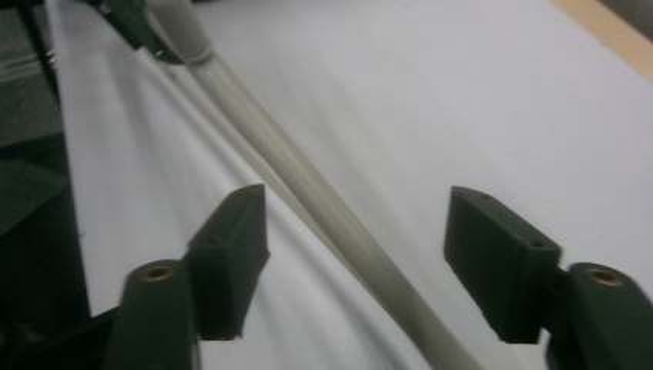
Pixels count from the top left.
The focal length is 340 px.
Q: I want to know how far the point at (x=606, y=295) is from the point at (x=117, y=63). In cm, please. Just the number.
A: 35.3
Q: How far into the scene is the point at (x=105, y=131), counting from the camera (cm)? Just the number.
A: 25.8
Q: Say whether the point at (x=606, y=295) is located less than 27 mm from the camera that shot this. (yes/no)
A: No.
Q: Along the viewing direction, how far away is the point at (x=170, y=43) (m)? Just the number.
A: 0.156
